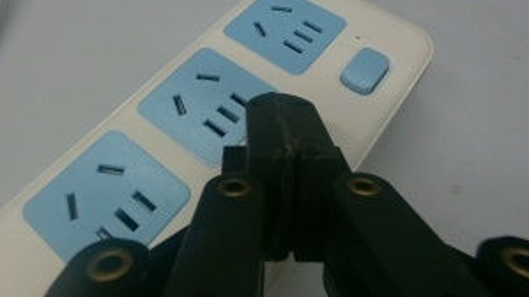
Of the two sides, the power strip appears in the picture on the left.
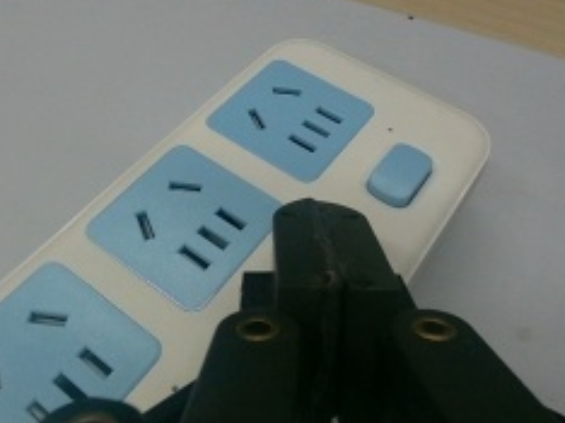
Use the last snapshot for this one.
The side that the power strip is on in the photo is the left.
